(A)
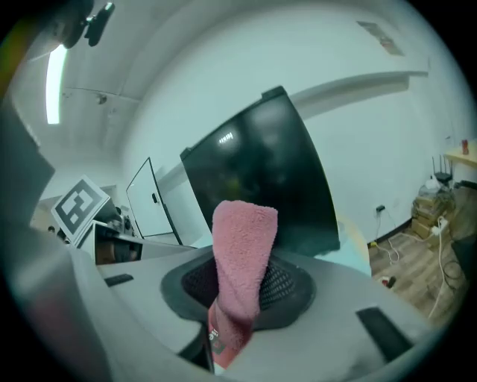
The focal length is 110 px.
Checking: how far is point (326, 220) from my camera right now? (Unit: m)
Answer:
About 0.228 meters
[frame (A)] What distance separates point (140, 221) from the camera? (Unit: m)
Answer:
About 1.436 meters
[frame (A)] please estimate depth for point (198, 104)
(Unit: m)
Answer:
About 0.836 meters
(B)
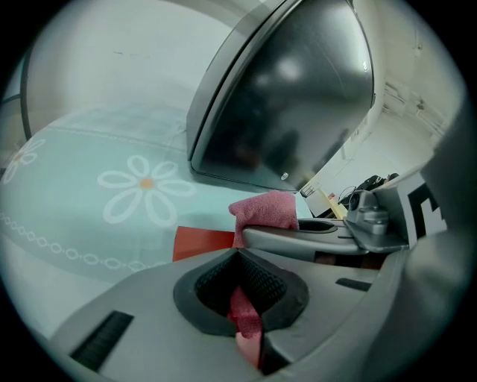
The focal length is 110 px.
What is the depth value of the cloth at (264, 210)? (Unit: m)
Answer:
About 0.101 meters
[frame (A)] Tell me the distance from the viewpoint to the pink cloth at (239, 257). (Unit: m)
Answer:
About 0.065 meters
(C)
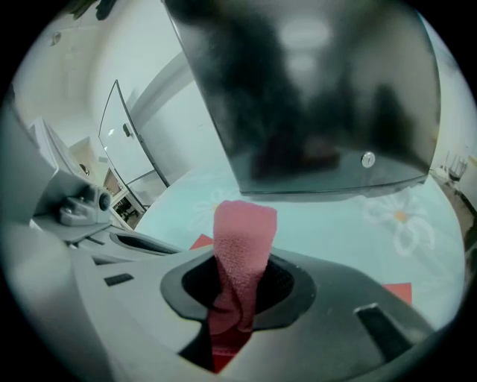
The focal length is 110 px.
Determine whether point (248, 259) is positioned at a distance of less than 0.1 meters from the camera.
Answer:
Yes
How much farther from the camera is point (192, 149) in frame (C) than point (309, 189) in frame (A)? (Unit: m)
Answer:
0.666 meters
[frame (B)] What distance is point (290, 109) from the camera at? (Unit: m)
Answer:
About 0.144 meters
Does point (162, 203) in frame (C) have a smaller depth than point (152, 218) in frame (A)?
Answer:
Yes
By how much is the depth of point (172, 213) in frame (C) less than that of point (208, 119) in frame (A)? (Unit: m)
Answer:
0.528 meters
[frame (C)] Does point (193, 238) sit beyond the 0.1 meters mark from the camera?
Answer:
Yes
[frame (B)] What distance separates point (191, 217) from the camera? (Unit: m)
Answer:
About 0.155 meters
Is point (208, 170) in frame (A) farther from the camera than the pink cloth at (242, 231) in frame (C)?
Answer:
Yes
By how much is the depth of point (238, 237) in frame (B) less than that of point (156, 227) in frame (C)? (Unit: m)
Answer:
0.157 meters
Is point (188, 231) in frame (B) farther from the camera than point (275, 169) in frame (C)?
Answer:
No
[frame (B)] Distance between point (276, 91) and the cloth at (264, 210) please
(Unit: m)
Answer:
About 0.158 meters
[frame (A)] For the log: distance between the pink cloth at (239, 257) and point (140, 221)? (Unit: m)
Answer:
About 2.164 meters
